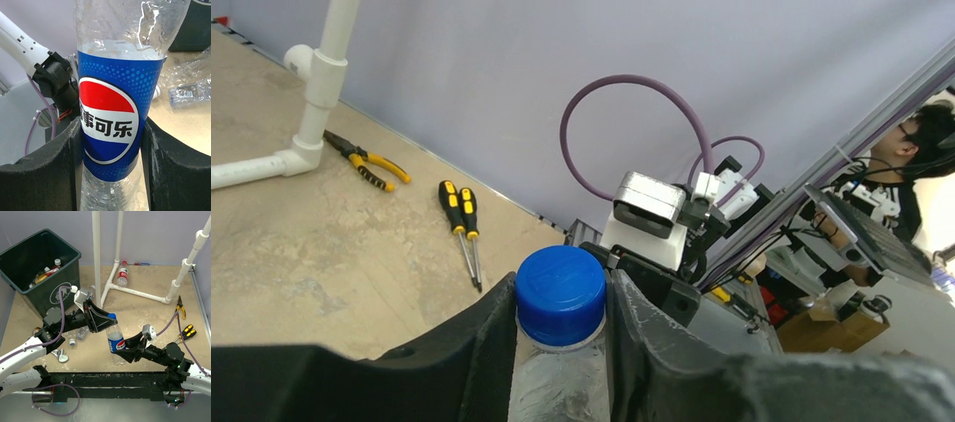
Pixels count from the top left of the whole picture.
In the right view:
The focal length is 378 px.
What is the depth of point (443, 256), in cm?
55.6
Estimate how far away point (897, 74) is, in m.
0.59
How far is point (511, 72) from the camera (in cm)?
66.8
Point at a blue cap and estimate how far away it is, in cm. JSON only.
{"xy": [559, 294], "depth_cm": 12.0}
